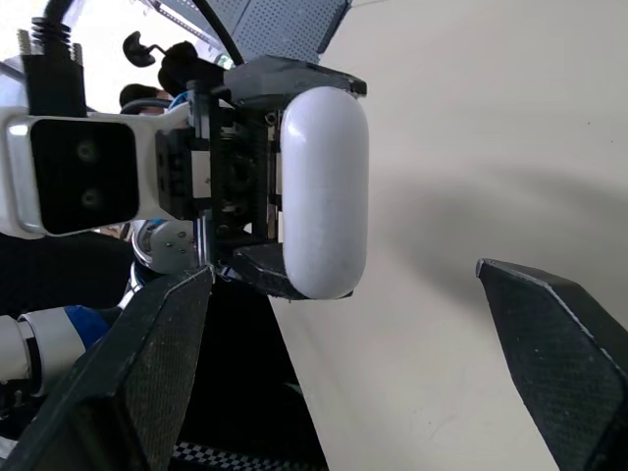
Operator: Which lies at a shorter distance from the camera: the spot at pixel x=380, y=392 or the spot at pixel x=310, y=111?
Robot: The spot at pixel x=310, y=111
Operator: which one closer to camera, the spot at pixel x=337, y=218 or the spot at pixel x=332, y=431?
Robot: The spot at pixel x=337, y=218
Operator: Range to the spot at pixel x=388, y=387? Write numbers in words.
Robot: Two hundred forty-five millimetres
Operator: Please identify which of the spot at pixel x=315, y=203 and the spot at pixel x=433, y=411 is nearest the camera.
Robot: The spot at pixel x=315, y=203
